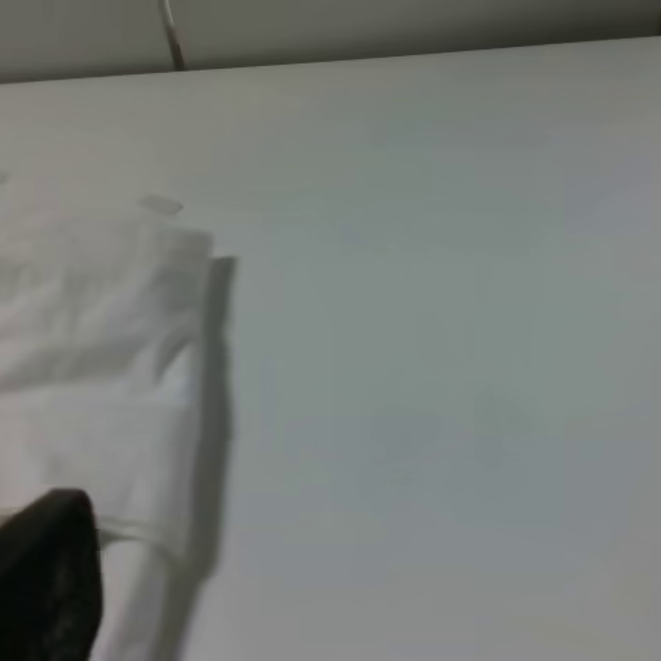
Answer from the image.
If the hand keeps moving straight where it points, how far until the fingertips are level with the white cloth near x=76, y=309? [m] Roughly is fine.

Close to 0.30 metres.

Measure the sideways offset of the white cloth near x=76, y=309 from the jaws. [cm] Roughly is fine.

Something like 15 centimetres to the left.

